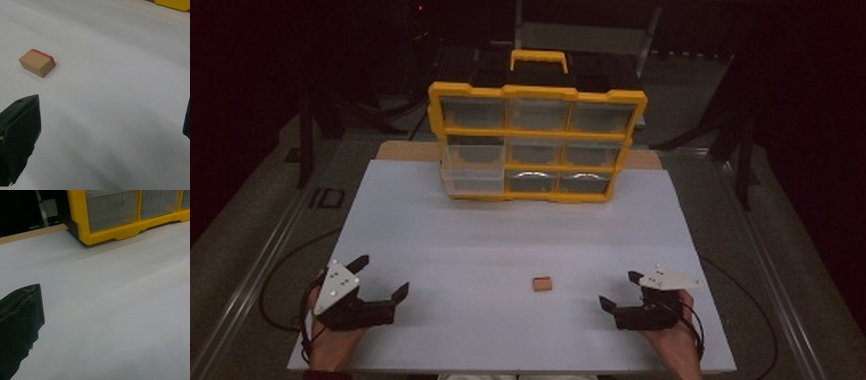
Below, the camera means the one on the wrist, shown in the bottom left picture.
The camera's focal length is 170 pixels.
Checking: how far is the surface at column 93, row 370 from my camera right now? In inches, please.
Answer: 6.5 inches.
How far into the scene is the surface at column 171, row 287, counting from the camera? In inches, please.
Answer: 9.5 inches.
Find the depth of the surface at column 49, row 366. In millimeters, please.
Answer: 174 millimeters.
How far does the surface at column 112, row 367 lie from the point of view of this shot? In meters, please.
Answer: 0.165 meters.
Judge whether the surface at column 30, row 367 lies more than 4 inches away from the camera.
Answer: Yep.
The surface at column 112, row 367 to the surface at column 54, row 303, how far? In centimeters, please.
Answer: 11.8 centimeters.
